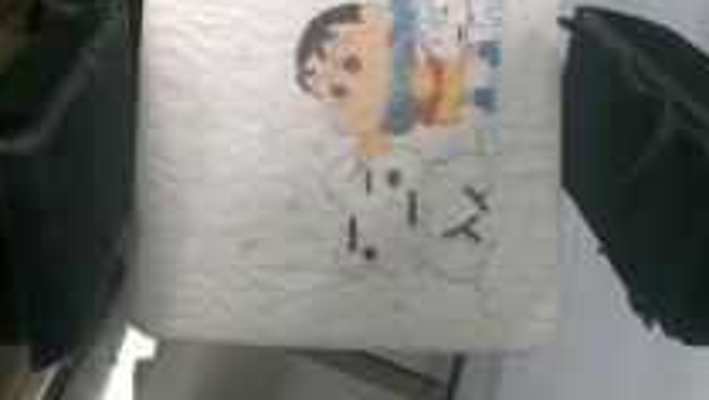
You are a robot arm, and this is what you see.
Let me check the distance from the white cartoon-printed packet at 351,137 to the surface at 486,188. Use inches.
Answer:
0.7 inches.
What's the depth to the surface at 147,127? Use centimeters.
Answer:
9.2 centimeters.
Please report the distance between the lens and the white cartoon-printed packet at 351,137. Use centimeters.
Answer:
9.2 centimeters.
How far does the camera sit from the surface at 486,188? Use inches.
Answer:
3.7 inches.
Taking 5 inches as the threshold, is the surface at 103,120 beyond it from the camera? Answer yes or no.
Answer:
No.
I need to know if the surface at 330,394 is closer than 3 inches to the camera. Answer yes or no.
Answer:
No.
